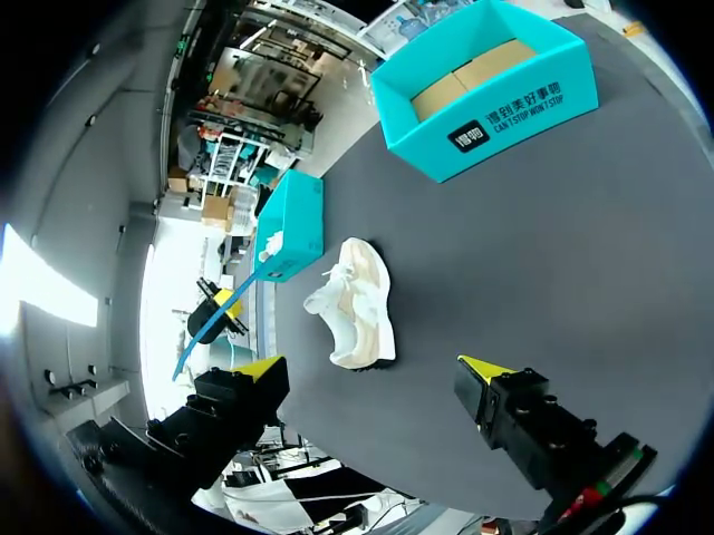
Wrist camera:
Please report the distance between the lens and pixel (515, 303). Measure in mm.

Estimated at 291mm.

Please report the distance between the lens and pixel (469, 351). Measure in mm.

Estimated at 337mm.

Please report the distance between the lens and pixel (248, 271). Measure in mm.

Estimated at 1669mm.

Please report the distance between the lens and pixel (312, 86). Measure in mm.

Estimated at 3734mm.

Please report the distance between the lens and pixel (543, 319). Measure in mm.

Estimated at 255mm.

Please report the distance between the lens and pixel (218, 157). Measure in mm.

Estimated at 2782mm.

